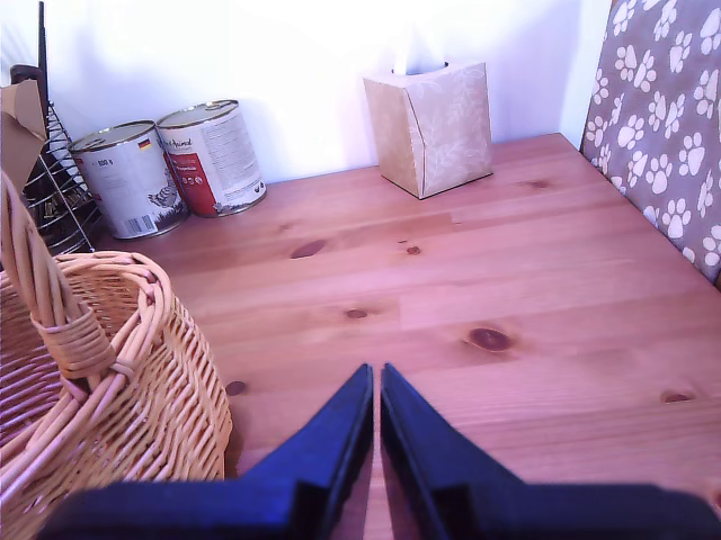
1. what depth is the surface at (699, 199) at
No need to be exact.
about 14 in
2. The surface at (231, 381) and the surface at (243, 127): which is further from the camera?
the surface at (243, 127)
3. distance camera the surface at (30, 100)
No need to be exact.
about 18 in
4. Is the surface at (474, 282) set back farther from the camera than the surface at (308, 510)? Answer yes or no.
yes
